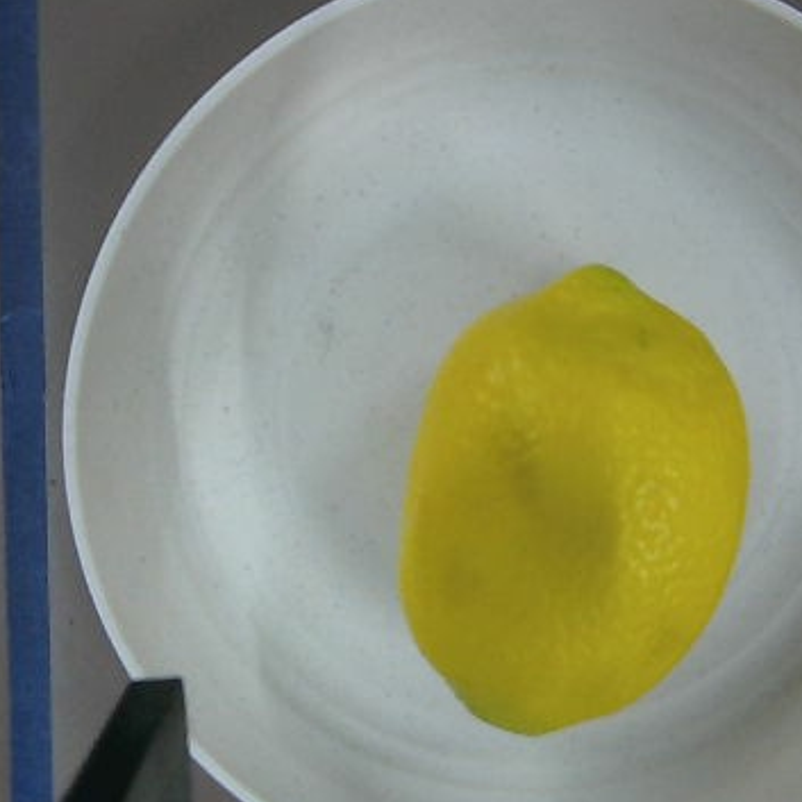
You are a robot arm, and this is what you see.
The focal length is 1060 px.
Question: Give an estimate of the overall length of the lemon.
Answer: 84 millimeters

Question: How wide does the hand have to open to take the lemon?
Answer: 59 millimeters

